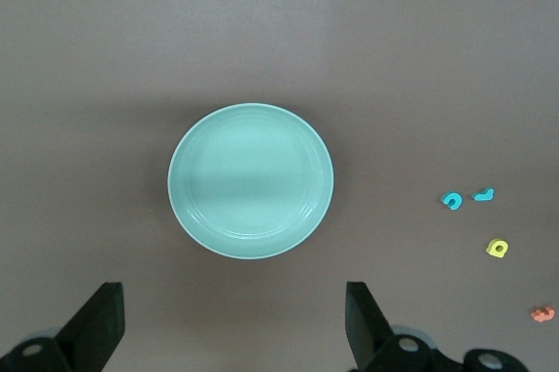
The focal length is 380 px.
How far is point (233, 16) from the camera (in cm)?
42.5
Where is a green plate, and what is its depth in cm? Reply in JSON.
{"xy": [251, 180], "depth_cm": 47.3}
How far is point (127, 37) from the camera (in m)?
0.422
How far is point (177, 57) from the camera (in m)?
0.433
